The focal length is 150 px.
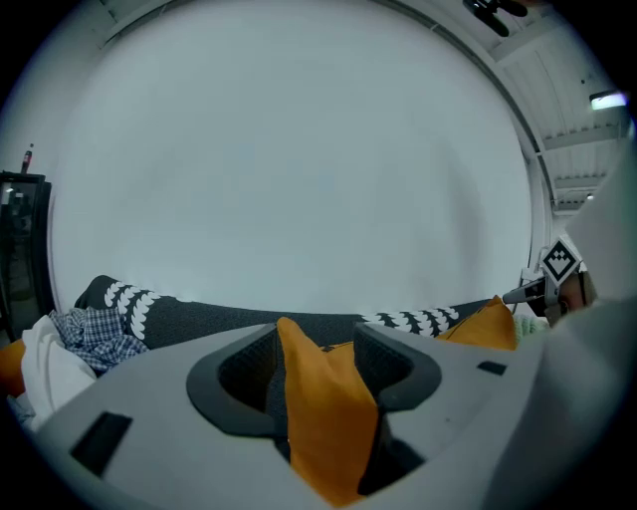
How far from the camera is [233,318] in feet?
0.772

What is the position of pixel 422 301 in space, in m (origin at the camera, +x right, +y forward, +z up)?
(0.281, 0.344, -0.130)

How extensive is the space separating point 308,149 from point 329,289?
0.291 m

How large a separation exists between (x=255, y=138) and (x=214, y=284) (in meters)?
0.309

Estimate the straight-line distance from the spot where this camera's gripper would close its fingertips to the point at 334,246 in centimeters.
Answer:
19.8

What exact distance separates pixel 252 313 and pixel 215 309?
0.072 meters

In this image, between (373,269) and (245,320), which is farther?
(373,269)

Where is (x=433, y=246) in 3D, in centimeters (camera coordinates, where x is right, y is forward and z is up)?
(30.5, 33.8, 1.6)

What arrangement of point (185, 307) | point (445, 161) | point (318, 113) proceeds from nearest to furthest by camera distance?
point (185, 307) → point (318, 113) → point (445, 161)

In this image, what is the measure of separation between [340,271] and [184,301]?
32.6 cm

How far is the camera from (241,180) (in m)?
0.258

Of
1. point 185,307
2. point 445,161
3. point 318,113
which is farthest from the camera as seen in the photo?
point 445,161

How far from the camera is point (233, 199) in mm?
258

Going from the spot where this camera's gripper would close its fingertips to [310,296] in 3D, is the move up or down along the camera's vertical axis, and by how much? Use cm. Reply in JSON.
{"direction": "down", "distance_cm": 3.4}

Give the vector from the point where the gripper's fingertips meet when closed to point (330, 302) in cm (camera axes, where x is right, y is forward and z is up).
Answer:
(1.9, 19.2, -5.0)

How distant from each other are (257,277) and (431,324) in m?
0.405

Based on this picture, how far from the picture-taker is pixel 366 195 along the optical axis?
29.8cm

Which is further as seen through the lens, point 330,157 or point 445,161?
point 445,161

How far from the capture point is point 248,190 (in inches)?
10.29

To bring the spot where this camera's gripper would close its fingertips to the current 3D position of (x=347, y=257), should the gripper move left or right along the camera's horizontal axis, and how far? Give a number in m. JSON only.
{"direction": "right", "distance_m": 0.053}

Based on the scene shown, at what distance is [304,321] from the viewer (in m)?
0.262

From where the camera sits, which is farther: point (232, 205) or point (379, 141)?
point (379, 141)

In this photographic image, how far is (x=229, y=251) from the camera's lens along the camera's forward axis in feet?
0.865

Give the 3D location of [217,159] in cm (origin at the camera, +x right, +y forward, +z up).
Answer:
(-20.5, 24.5, 19.1)

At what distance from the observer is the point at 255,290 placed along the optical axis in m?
0.276

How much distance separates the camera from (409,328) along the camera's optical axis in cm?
27.3

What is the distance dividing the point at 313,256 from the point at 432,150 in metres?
0.453
